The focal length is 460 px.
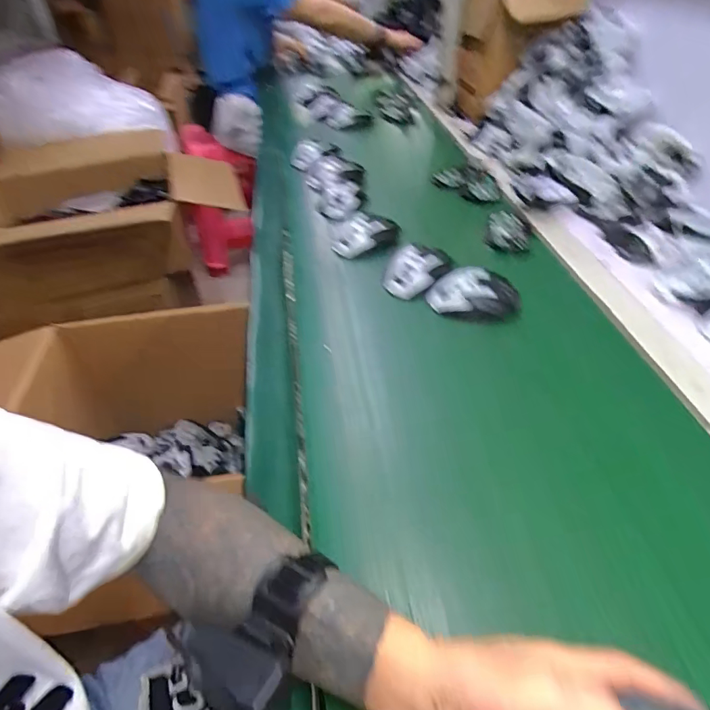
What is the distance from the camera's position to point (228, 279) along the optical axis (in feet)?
6.62

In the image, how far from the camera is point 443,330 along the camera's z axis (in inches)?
23.44

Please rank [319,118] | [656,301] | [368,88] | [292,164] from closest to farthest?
[656,301], [292,164], [319,118], [368,88]

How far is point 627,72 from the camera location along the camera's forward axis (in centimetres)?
91.1

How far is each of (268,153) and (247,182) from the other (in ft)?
2.77

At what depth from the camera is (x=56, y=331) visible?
0.79 meters

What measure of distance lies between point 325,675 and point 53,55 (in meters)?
1.77

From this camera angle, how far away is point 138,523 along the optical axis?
310 millimetres

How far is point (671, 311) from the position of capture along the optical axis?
0.61m

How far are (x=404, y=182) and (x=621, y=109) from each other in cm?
54.6

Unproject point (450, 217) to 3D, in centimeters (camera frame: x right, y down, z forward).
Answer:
(18.3, -26.3, 87.8)

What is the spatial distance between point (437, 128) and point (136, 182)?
906 millimetres

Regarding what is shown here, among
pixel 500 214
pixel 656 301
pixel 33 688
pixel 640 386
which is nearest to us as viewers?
pixel 33 688

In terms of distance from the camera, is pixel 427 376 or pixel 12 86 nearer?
pixel 427 376

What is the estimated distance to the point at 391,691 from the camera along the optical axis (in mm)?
250

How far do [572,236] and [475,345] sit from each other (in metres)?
0.31

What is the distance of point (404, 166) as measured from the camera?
1.23 m

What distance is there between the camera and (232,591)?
296 mm

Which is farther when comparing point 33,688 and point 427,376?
point 427,376

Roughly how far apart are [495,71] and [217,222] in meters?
1.13

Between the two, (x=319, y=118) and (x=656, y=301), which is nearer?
(x=656, y=301)

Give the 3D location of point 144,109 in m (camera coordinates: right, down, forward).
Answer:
(-0.669, -0.779, 1.462)

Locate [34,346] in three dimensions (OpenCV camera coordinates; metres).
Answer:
(-0.552, -0.015, 0.793)
